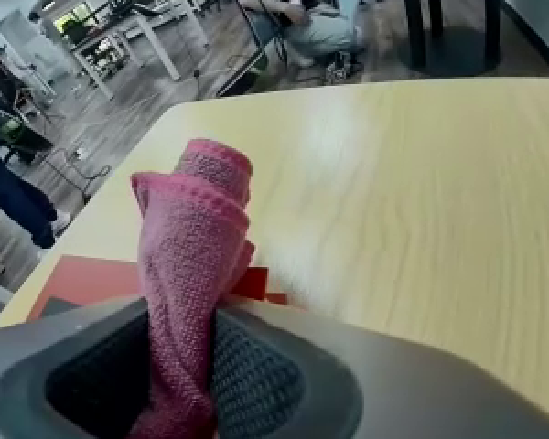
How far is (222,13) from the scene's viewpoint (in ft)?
9.68

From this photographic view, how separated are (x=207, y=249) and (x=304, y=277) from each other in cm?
9.2

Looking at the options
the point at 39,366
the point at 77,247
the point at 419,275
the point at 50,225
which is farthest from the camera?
the point at 50,225

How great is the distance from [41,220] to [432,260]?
1.67 metres

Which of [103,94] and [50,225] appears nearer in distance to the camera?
[50,225]

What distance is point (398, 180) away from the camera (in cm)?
18.0

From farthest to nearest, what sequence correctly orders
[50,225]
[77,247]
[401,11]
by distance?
[401,11], [50,225], [77,247]

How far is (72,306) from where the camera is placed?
14.4 centimetres

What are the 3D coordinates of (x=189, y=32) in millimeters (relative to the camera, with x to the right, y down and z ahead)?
(-1007, -2461, 2966)

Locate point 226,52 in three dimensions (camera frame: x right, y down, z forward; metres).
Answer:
(-0.361, -1.459, 2.116)

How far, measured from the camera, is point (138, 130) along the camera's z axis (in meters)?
1.83

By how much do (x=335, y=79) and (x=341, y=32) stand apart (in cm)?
26.5

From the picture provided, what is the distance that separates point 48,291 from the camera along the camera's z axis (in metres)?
0.16

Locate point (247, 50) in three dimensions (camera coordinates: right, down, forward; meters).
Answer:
(-0.153, -1.367, 1.993)

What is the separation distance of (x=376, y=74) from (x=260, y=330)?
1.60 metres

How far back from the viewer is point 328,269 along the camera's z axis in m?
0.16

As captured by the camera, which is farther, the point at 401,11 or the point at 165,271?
the point at 401,11

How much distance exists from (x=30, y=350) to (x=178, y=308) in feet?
0.14

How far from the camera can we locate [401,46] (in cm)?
141.9

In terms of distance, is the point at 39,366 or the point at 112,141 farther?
the point at 112,141

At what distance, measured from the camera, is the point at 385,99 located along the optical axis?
0.723 ft

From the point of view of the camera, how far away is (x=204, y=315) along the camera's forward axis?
8.3cm

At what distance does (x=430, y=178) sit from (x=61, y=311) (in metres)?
0.25
